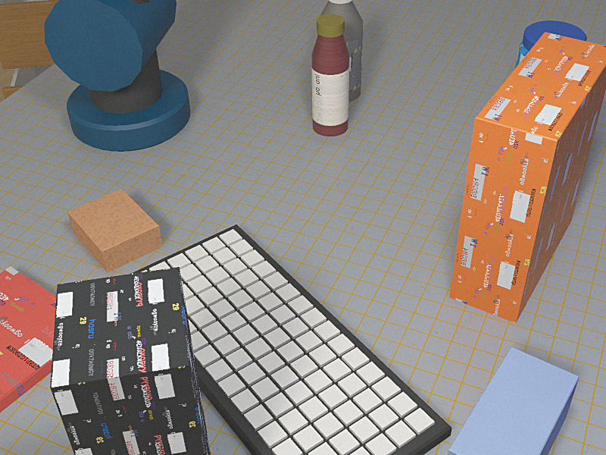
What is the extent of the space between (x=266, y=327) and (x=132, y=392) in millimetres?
261

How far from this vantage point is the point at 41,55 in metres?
1.62

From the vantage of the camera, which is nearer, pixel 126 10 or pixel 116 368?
pixel 116 368

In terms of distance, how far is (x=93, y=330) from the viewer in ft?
1.38

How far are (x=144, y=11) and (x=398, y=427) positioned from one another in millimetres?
509

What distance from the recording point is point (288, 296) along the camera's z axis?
27.13 inches

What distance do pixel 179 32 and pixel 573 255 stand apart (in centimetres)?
65.5

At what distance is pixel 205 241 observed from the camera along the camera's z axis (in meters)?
0.75

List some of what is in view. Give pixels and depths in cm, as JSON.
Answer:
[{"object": "keyboard", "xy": [290, 361], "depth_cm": 63.4}]

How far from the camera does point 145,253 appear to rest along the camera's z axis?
2.487 feet

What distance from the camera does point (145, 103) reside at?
89.8cm

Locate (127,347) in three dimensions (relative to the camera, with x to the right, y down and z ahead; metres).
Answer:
(-0.092, 0.063, 0.410)

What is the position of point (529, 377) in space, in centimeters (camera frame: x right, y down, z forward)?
(16.6, 11.0, 57.2)

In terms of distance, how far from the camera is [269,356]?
63.7 cm

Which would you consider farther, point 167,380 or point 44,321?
point 44,321

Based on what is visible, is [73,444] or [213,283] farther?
[213,283]

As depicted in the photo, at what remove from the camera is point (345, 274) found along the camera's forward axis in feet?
2.40

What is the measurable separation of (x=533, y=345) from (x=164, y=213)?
15.23 inches
